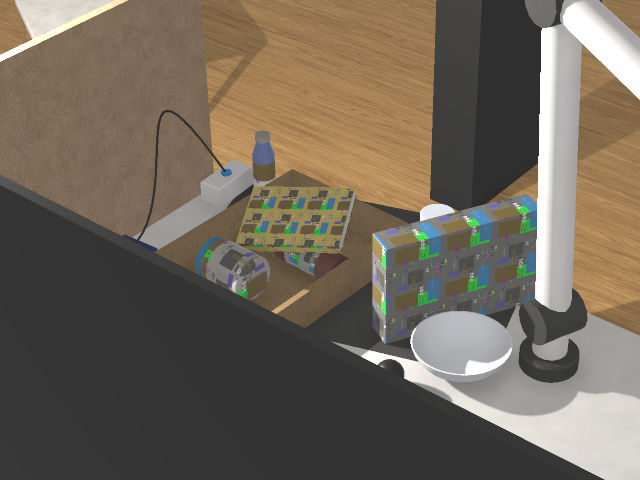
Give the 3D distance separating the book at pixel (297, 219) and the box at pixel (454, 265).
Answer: 1.1 feet
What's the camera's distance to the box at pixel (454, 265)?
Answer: 8.0 feet
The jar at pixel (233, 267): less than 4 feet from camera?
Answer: No
